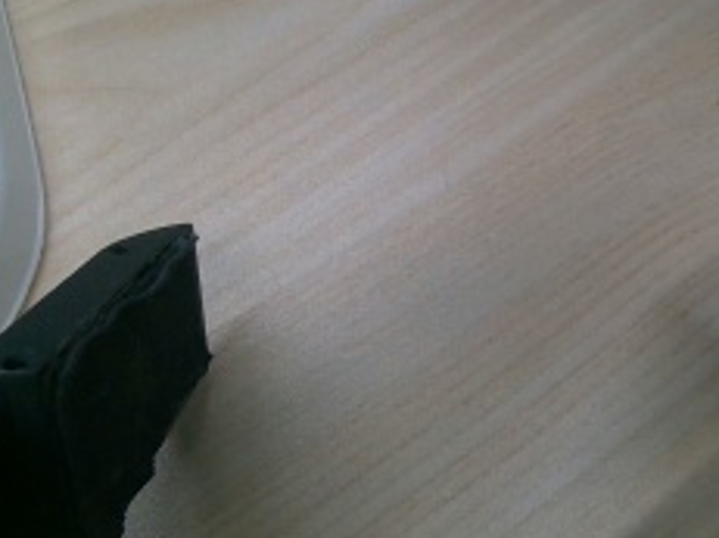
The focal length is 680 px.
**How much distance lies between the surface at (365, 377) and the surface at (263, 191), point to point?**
approx 0.039 m

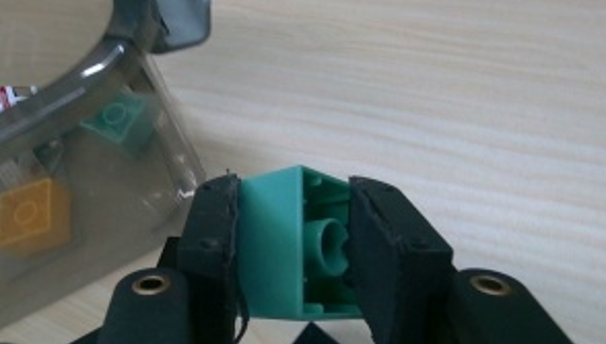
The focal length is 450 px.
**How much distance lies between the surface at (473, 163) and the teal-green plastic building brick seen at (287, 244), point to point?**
approx 0.166 m

